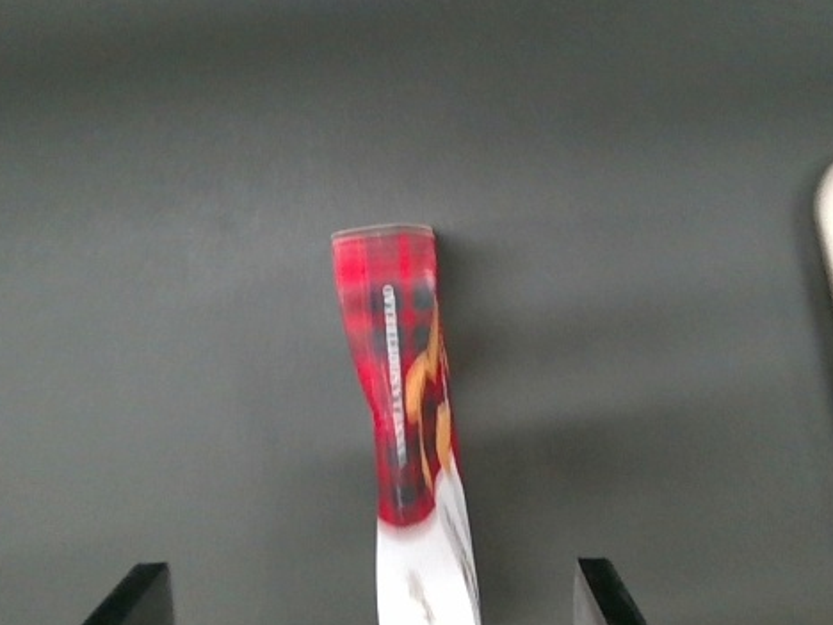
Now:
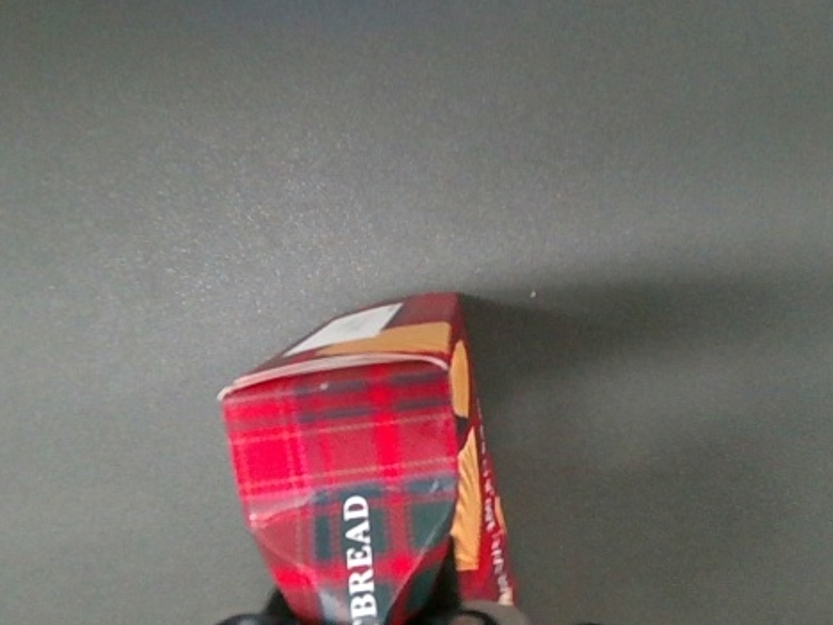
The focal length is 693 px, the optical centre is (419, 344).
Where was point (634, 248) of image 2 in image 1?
[511, 199]
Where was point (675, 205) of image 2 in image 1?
[533, 174]
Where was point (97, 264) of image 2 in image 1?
[188, 212]
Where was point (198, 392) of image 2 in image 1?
[252, 290]
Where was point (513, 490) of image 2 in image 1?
[445, 345]
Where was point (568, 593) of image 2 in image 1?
[479, 407]
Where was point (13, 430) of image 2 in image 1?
[134, 317]
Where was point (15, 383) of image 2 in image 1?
[135, 288]
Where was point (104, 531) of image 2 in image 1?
[192, 380]
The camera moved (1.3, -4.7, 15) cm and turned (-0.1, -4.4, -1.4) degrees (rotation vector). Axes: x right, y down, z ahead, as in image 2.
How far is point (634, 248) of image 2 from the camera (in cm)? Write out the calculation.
In image 1: (511, 199)
Lens distortion: small
With the camera's turn undone = (511, 199) rotated by (0.1, 4.4, 1.4) degrees = (569, 199)
Shift in x = 569 - 634 = -65 px
Pixels from centre = 569 - 419 = 150 px
Depth = (focal length * move right - pixels from centre * move ahead) / shift = (693 * 1.3 - 150 * 15) / (-65) = (900.9 - 2250) / (-65) = -1349.1 / (-65) = 20.8 cm
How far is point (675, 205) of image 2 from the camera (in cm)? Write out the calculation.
In image 1: (533, 174)
Lens distortion: small
With the camera's turn undone = (533, 174) rotated by (0.1, 4.4, 1.4) degrees = (593, 174)
Shift in x = 593 - 675 = -82 px
Pixels from centre = 593 - 419 = 174 px
Depth = (focal length * move right - pixels from centre * move ahead) / shift = (693 * 1.3 - 174 * 15) / (-82) = (900.9 - 2610) / (-82) = -1709.1 / (-82) = 20.8 cm
